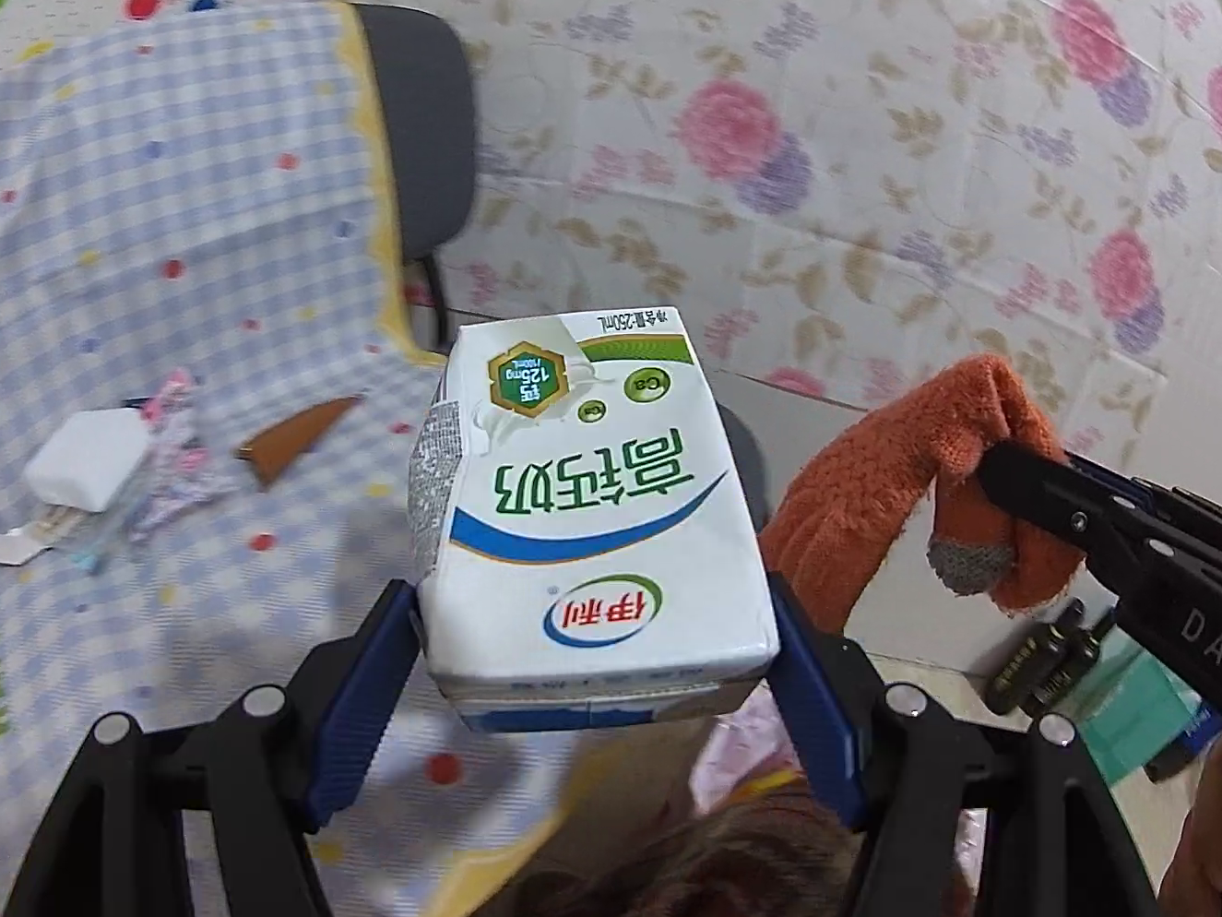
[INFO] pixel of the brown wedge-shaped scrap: (296, 439)
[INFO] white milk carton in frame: Y.
